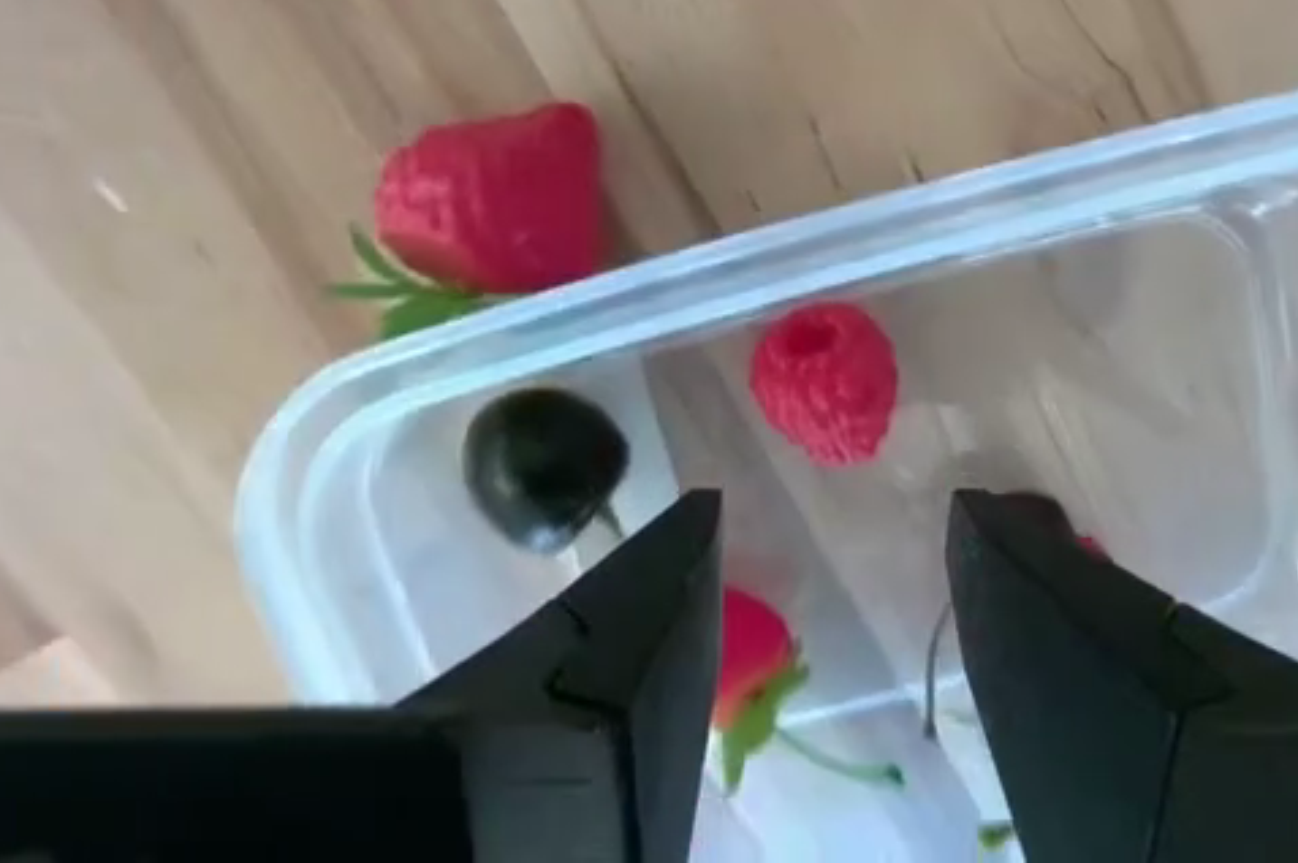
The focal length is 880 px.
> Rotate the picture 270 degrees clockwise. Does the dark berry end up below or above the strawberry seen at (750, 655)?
below
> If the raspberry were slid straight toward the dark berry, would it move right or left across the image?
left
